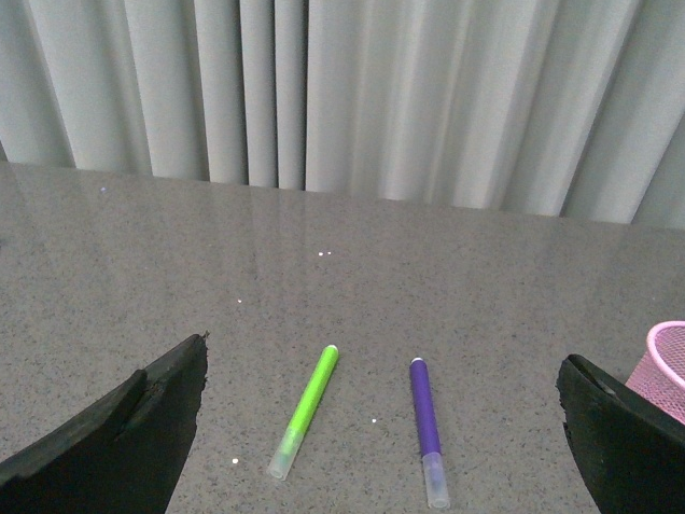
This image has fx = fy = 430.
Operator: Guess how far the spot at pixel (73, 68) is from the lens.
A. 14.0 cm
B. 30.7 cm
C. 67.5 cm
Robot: C.
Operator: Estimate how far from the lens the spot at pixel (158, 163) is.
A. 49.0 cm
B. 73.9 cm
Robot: B.
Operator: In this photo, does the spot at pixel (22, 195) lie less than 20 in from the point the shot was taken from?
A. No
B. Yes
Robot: A.
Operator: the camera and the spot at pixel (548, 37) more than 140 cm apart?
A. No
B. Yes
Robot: A.
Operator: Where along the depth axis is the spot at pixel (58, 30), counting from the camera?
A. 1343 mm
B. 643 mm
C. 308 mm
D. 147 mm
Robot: B.
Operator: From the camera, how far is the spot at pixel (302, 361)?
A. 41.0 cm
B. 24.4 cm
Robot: A.
